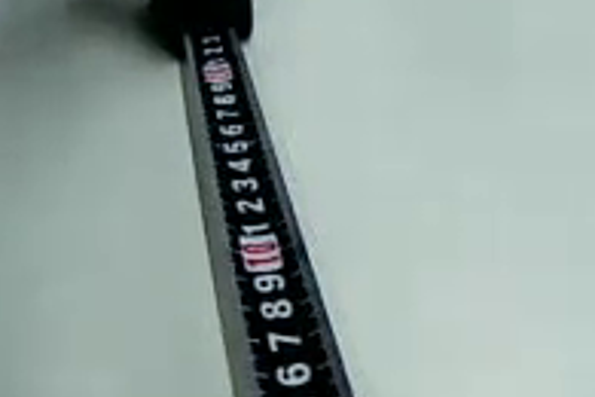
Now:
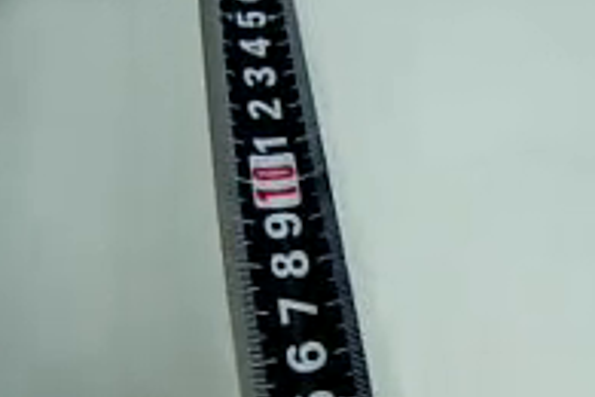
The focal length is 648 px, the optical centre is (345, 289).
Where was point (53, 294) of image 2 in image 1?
[66, 365]
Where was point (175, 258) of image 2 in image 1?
[173, 330]
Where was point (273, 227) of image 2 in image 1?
[260, 284]
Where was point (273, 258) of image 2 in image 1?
[261, 305]
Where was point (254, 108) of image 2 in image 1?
[241, 205]
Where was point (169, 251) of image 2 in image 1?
[168, 326]
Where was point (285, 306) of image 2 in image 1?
[274, 339]
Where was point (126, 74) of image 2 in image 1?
[132, 202]
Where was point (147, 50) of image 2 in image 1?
[150, 184]
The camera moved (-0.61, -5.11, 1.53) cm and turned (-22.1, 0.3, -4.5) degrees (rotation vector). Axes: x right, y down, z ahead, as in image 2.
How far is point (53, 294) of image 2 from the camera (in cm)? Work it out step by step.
Match in image 1: (66, 365)
Lens distortion: too large to triangulate
Estimated depth ≈ 14.8 cm
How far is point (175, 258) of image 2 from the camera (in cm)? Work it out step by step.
Match in image 1: (173, 330)
Lens distortion: small
Without the rotation = (173, 330) rotated by (22.1, -0.3, 4.5) degrees = (167, 57)
Disparity in y = 57 − 258 = -201 px
Pixels from centre = 57 − 289 = -232 px
Depth = (focal length × move down − pixels from centre × move ahead) / disparity = (648 × (-5.11) − (-232) × 1.53) / (-201) = (-3311.28 − (-354.96)) / (-201) = -2956.32 / (-201) = 14.7 cm
